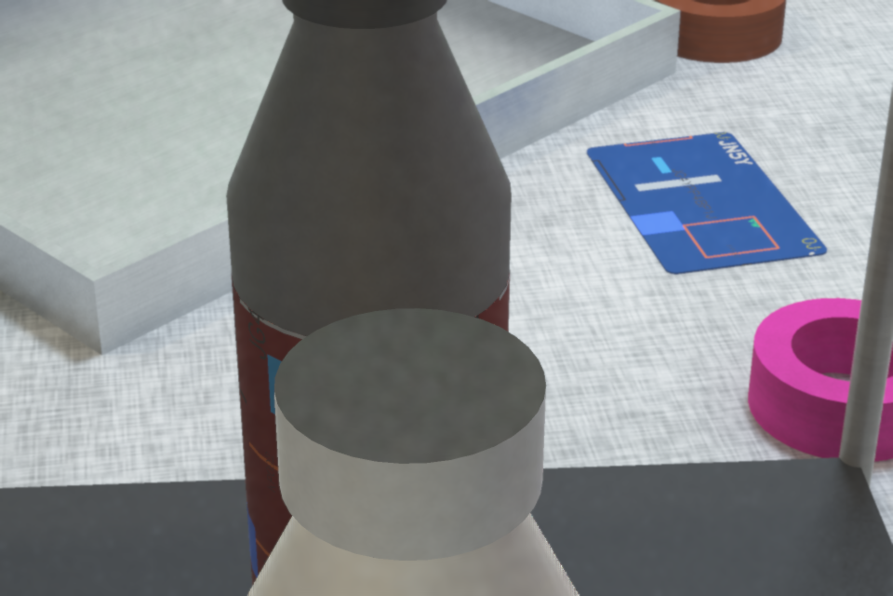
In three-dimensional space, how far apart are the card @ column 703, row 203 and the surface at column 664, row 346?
0.087 m.
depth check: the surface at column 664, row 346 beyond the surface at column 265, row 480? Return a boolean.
True
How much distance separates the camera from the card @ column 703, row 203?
0.615 m.
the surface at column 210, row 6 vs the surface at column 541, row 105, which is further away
The surface at column 210, row 6.
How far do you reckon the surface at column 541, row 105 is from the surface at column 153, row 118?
0.138 m.
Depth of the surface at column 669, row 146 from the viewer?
0.649 m.
